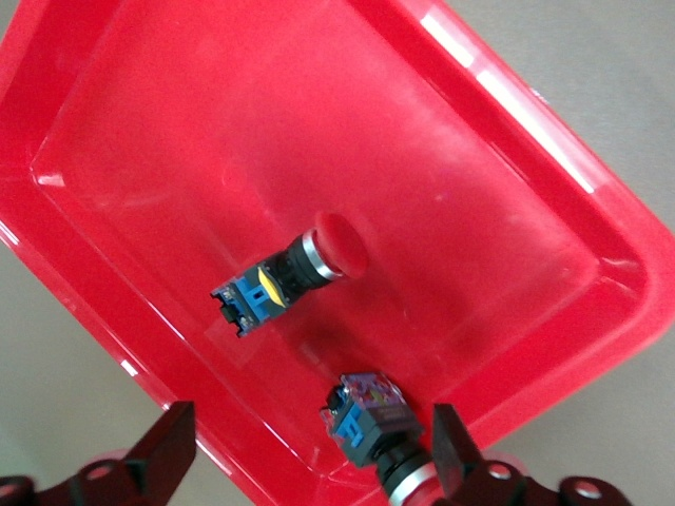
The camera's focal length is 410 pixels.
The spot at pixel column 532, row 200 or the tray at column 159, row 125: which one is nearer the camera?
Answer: The spot at pixel column 532, row 200
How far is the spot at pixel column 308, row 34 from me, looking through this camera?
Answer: 20.7cm
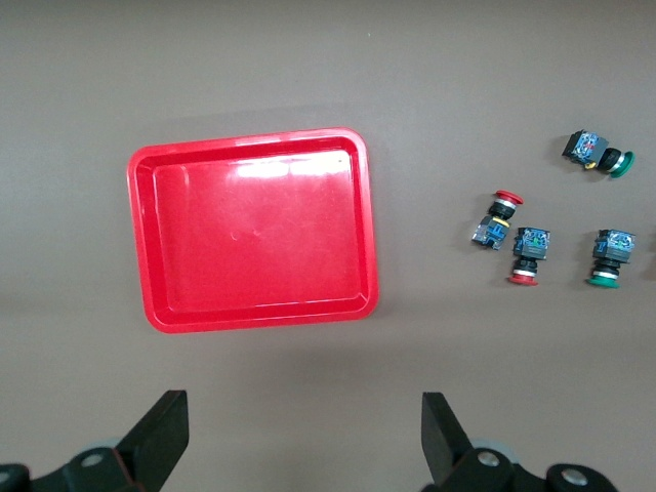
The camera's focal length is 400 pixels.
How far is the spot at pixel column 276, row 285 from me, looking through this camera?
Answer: 58.3cm
